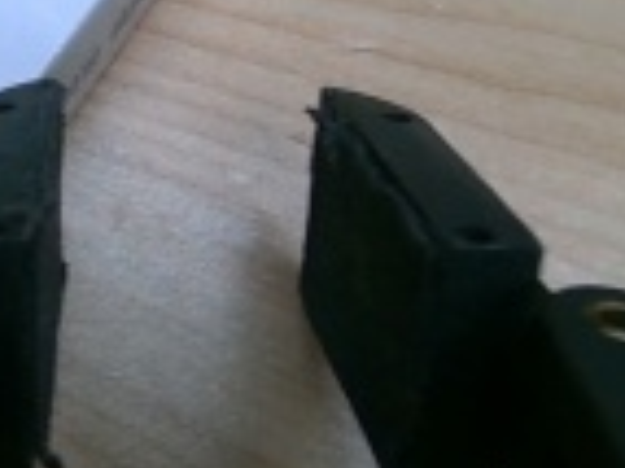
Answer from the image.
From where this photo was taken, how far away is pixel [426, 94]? about 13.0 cm
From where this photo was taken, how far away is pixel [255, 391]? about 10.9 cm
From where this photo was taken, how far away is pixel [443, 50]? about 13.3 cm
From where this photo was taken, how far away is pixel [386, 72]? about 13.0 cm
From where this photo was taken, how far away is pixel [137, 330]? about 10.8 cm
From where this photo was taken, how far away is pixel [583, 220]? about 12.8 cm
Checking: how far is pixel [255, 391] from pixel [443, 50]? about 5.4 cm
